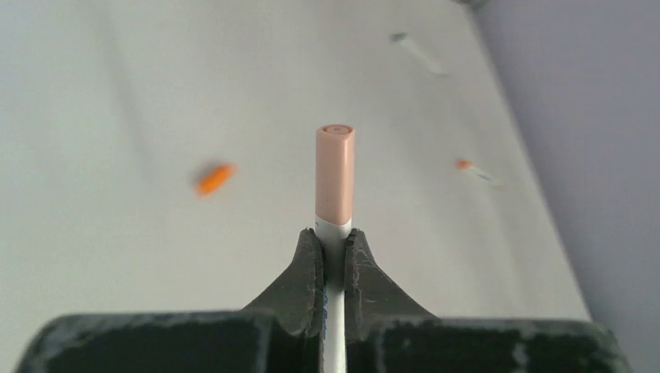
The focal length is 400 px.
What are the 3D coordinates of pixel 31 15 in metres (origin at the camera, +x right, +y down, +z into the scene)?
(-0.213, -0.122, 0.289)

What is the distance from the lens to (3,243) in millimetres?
237

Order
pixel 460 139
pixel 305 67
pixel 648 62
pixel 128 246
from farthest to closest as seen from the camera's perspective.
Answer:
1. pixel 648 62
2. pixel 460 139
3. pixel 305 67
4. pixel 128 246

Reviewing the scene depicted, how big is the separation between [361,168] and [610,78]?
1.820 ft

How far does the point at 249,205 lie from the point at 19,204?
0.516 ft

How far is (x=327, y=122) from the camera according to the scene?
44.0 cm

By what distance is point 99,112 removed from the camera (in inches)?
11.63

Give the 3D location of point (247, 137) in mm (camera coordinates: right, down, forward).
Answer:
(-75, -45, 369)

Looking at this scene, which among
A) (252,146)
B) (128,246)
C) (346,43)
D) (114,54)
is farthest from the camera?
(346,43)

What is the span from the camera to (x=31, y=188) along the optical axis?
25.5 cm

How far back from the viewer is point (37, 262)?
244mm

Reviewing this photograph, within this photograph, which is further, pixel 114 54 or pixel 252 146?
pixel 252 146

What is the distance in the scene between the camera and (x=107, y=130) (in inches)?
11.60

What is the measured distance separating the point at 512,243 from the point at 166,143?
1.686ft

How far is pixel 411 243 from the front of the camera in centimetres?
46.0

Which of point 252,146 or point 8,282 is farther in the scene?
point 252,146

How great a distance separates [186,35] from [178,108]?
78mm

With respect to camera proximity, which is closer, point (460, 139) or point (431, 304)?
point (431, 304)

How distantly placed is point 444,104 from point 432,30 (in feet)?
0.489

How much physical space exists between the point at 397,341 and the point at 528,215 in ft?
2.366

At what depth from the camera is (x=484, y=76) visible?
0.743 meters

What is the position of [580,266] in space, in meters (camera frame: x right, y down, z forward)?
(0.493, 0.157, 0.761)

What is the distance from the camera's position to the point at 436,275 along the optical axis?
46.8cm
